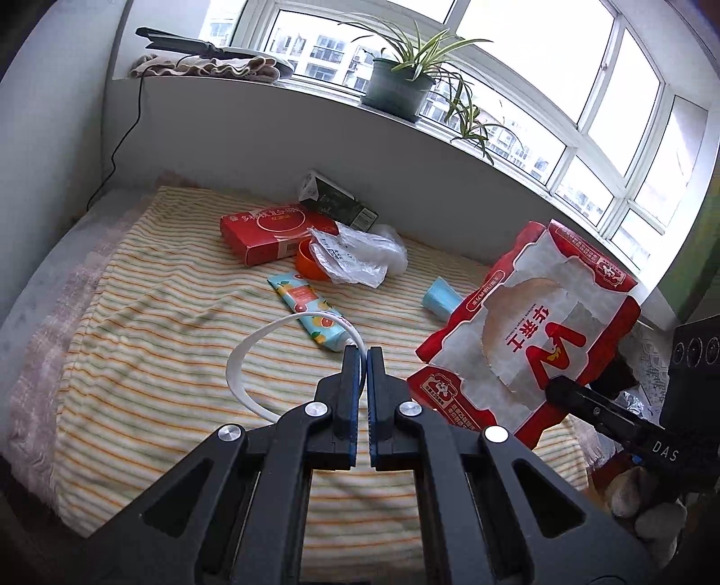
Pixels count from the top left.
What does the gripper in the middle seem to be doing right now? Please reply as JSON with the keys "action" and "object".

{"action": "holding", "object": "thin white curved band"}

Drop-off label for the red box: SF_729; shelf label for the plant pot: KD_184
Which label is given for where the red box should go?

The red box should go to SF_729.

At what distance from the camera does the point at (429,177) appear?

384 millimetres

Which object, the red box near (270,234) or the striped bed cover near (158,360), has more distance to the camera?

The red box

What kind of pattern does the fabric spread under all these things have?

Thin wavy stripes

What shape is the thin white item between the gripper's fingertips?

It is a thin strip curved into a loop.

